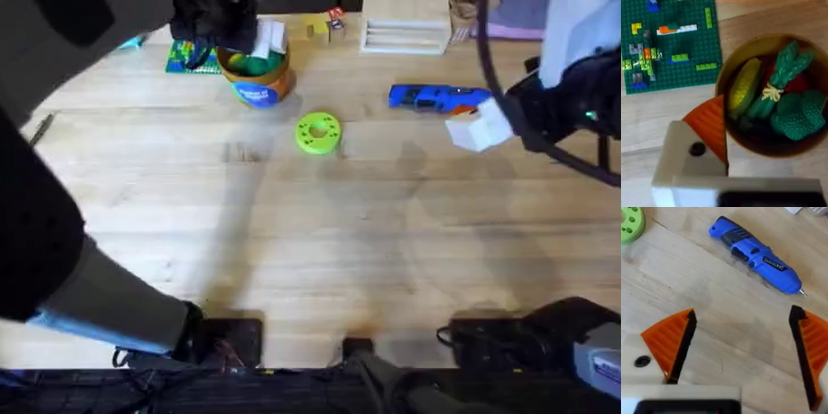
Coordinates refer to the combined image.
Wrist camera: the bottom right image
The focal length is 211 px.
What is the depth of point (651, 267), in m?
0.379
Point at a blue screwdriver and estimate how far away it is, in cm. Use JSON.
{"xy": [755, 255], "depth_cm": 39.4}
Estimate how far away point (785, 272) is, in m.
0.402
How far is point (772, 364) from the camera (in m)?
0.422
